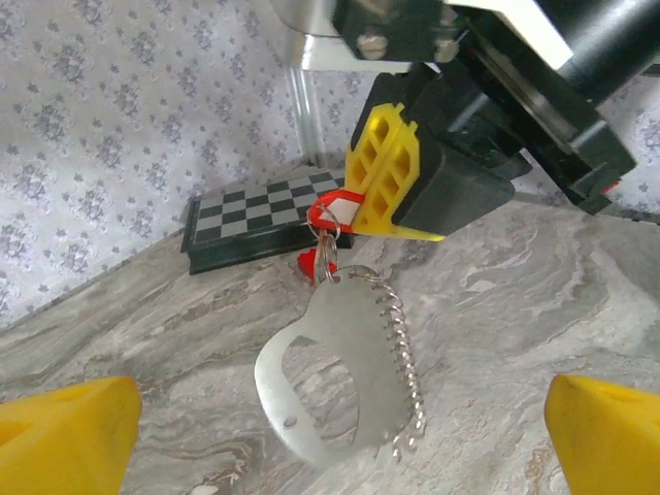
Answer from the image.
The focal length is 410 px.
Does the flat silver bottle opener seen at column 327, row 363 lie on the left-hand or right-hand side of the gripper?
Left
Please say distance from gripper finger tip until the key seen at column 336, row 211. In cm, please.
About 9.8 cm
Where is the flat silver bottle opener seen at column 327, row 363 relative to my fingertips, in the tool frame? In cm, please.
Left: 1.2 cm, then down: 21.7 cm, then forward: 25.8 cm
